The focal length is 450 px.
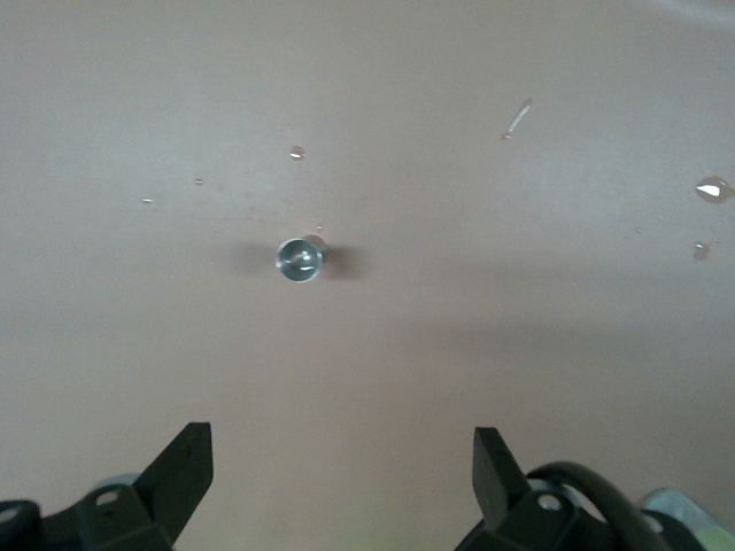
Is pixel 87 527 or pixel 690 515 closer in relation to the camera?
pixel 87 527

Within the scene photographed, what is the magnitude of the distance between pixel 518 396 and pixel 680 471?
28.2cm

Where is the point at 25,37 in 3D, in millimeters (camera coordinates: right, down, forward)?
(-421, -297, 541)

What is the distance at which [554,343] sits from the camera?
62.5 cm

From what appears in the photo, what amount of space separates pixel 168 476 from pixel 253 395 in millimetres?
523

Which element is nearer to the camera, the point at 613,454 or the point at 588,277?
the point at 588,277

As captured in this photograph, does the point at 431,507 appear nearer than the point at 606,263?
No

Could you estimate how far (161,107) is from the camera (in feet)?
1.832

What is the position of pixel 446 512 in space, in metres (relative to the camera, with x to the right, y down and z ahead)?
(0.113, 0.349, 0.664)

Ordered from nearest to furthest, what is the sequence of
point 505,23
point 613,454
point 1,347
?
1. point 505,23
2. point 1,347
3. point 613,454

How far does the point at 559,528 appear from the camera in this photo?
0.097m

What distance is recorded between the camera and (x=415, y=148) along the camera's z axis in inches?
22.69

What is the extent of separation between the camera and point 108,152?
565 millimetres

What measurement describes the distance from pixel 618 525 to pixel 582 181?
0.572 metres

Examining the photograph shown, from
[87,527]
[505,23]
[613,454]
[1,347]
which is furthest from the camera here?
[613,454]

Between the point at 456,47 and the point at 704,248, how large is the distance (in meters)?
0.435

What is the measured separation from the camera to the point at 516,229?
23.51 inches

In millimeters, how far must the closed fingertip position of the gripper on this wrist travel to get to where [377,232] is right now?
447

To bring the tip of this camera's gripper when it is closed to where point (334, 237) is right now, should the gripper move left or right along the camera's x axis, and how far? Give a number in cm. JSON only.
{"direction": "left", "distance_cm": 3.8}

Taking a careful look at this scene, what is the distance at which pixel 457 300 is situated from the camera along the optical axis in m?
0.611

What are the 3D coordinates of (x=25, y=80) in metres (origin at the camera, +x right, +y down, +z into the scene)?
(-0.428, -0.248, 0.548)

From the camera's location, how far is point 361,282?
0.603 meters

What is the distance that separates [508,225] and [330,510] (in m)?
0.486

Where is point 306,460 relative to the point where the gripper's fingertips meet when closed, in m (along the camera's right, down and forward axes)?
(-0.084, 0.200, 0.479)

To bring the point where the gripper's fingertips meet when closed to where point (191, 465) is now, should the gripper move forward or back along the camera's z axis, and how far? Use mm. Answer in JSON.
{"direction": "back", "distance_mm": 27}

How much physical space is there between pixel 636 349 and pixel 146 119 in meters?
0.733

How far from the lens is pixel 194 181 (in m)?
0.574
